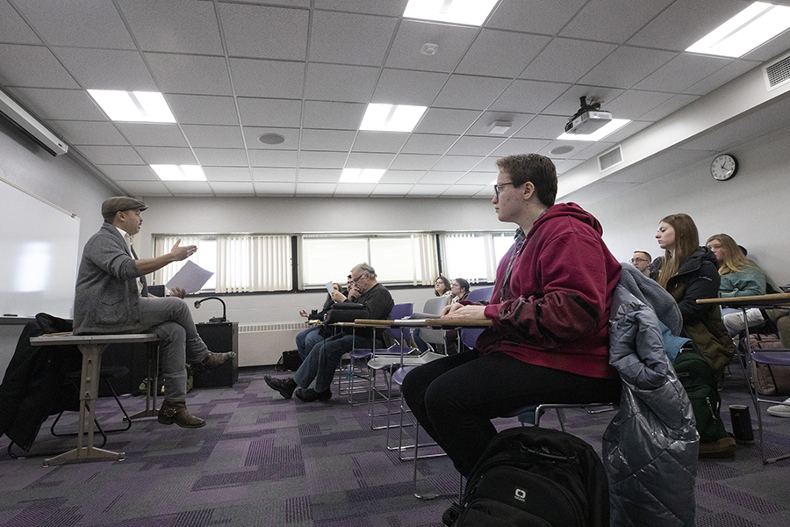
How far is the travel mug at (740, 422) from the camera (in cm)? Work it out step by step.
Edges: (738, 404), (744, 444)
Actual size ≈ 20.3 cm
Size in pixels = sqrt((744 - 738)^2 + (444 - 404)^2) = 40 px
Focal length ≈ 410 px
Distance = focal length * actual size / size in pixels = 410 * 20.3 / 40 = 208.1 cm
